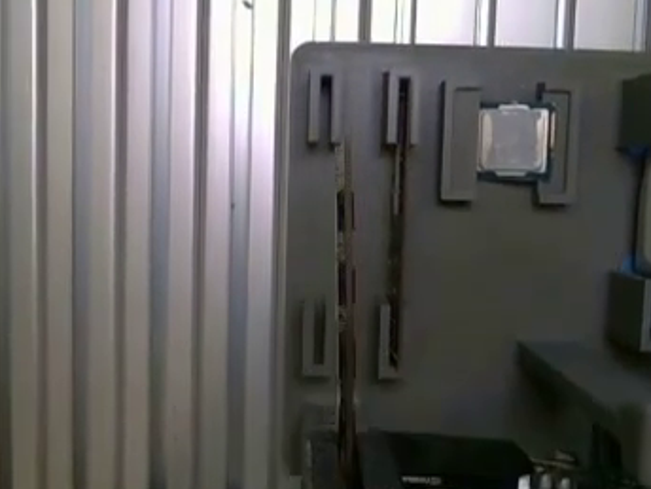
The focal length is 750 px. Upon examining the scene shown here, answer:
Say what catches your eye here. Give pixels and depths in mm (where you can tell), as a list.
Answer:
- processor chip (515, 141): 358 mm
- grey holder (479, 338): 373 mm
- ram (345, 281)
- ribbed aluminium tabletop (122, 264): 371 mm

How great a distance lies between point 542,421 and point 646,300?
0.272 ft

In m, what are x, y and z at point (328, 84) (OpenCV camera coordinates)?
(0.001, -0.076, 0.357)

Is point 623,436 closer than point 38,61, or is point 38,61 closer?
point 623,436

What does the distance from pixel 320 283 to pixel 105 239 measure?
110 millimetres

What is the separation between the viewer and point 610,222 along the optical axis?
1.215 ft

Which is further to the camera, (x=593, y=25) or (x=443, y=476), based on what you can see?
(x=593, y=25)

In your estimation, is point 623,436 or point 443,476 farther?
point 443,476

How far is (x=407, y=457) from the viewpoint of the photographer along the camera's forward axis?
320 millimetres

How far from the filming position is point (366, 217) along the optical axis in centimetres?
36.5

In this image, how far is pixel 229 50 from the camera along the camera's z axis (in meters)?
0.36

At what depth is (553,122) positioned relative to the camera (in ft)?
1.17

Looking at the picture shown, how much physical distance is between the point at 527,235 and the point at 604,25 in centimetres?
10.9

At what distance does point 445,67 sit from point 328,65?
56 millimetres

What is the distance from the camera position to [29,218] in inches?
14.43

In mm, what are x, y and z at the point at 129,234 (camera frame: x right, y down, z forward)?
(-98, -5, 369)

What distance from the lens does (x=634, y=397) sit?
257 mm

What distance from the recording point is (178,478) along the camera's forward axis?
15.00 inches
